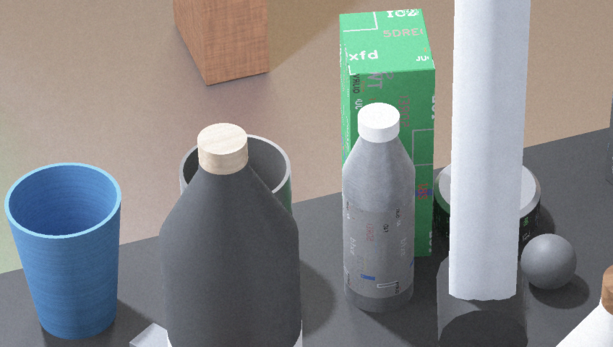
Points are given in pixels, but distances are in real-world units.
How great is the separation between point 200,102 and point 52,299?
5.643 feet

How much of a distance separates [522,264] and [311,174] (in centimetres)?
152.5

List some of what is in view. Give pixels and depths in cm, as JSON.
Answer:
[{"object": "cup", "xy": [71, 262], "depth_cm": 146.9}, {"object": "ball", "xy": [549, 262], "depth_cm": 153.4}]

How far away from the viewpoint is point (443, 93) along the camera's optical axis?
3211 millimetres

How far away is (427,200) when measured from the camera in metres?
1.56

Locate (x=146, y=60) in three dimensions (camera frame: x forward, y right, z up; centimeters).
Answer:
(329.8, -26.1, 18.4)

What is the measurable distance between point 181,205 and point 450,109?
196.1cm

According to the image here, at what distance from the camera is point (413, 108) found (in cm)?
149.8

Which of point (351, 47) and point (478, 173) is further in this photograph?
point (351, 47)

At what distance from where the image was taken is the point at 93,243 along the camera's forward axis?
57.67 inches

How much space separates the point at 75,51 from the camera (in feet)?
10.89

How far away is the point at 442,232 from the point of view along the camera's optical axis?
5.271 feet

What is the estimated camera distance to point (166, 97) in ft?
10.56

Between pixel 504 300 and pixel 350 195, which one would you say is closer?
pixel 504 300

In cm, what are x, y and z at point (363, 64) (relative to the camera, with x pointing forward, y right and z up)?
(148.2, 4.2, 8.0)

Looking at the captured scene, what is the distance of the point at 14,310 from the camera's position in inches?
61.35

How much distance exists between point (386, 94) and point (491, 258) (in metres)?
0.19

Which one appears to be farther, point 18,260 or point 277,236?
point 18,260
